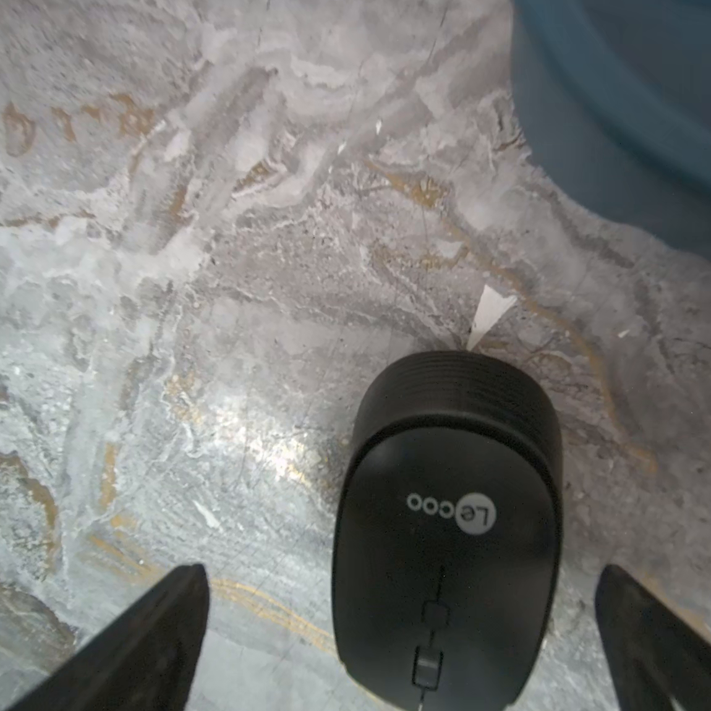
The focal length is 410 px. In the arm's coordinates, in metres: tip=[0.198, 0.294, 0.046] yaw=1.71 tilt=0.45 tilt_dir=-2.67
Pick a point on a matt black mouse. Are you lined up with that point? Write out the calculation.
Matt black mouse: pixel (447, 532)
Where the gripper would land: (406, 574)
Error right in the image ≈ 0.010 m
Error up in the image ≈ 0.011 m
Image right, in the arm's axes = (cos(yaw), sin(yaw)) = (cos(1.71), sin(1.71)) = (-0.139, 0.990)
Image up, in the arm's axes = (-sin(yaw), cos(yaw)) = (-0.990, -0.139)
Move = error right × image right + error up × image up = 0.010 × (-0.139, 0.990) + 0.011 × (-0.990, -0.139) = (-0.012, 0.008) m
New position = tip + move = (0.198, 0.294) + (-0.012, 0.008) = (0.186, 0.302) m
Length of the move = √((-0.012)² + 0.008²) = 0.014 m
Lined up (within 0.02 m)? 0.014 < 0.02, so yes
